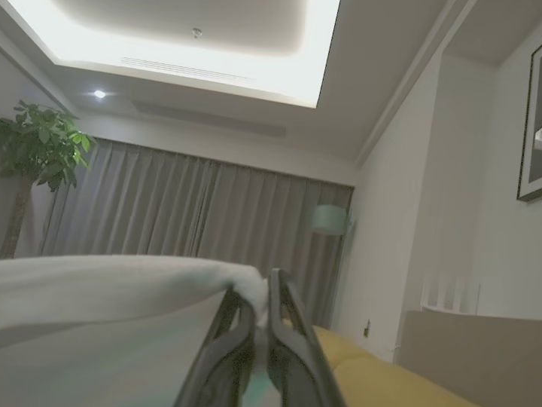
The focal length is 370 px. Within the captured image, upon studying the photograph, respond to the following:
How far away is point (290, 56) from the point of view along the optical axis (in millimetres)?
2709

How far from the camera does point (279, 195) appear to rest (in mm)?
3762

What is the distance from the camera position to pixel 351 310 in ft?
8.54

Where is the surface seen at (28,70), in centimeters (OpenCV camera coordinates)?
(-205.4, -112.6, 320.5)

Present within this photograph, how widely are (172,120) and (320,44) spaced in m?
1.94

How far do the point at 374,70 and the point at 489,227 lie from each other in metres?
1.35

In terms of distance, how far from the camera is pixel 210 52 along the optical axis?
2.86m

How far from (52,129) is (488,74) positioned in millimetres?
3015

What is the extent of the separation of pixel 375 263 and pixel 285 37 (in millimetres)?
1552

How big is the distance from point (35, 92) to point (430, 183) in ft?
11.11

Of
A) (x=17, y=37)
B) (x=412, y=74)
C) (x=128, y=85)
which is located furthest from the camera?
(x=128, y=85)

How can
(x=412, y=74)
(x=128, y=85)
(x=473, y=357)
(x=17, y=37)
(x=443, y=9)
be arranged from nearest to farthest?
(x=473, y=357), (x=443, y=9), (x=412, y=74), (x=17, y=37), (x=128, y=85)

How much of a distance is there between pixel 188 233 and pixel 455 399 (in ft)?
10.35

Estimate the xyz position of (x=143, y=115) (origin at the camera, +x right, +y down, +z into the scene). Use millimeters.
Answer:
(-1328, -903, 3960)

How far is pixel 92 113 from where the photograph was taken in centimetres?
398.2

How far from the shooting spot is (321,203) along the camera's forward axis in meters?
3.74

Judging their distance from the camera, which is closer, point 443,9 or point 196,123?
point 443,9

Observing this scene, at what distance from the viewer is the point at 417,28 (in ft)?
6.98

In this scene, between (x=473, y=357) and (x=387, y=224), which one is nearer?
(x=473, y=357)

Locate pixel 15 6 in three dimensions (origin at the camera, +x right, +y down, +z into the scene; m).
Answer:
(-1.842, -1.419, 2.747)

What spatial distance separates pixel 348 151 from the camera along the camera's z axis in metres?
3.63

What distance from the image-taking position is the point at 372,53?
7.800ft

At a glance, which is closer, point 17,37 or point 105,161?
point 17,37
